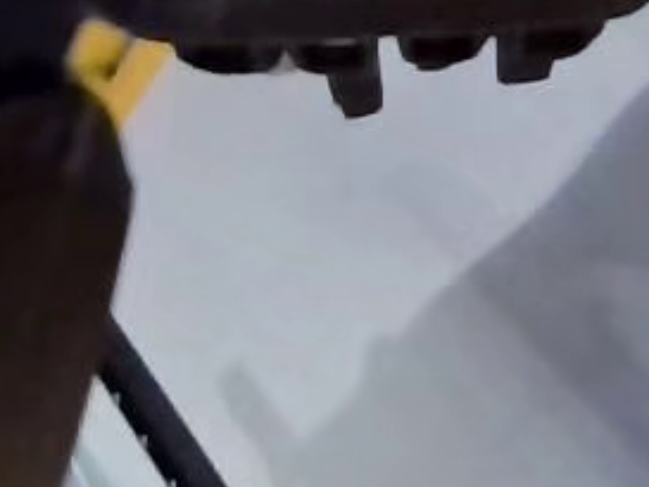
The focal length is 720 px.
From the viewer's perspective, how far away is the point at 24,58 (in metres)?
0.058

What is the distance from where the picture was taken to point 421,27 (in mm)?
68

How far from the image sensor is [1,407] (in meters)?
0.064

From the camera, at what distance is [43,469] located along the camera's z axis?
2.90 inches

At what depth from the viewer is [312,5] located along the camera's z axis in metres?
0.063
